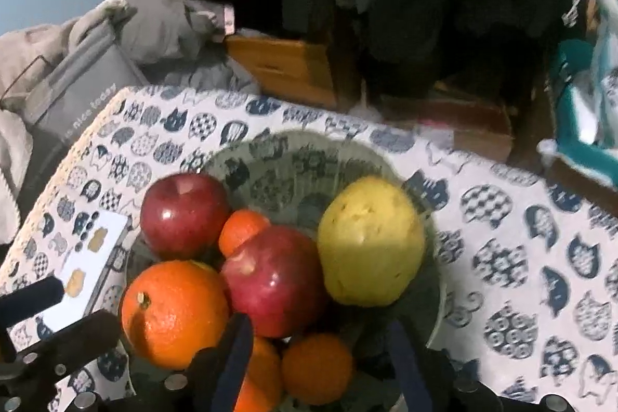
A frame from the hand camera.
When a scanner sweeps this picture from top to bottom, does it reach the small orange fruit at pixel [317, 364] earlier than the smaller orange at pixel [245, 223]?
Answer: no
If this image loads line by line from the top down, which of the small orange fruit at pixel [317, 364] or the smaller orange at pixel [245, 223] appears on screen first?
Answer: the smaller orange
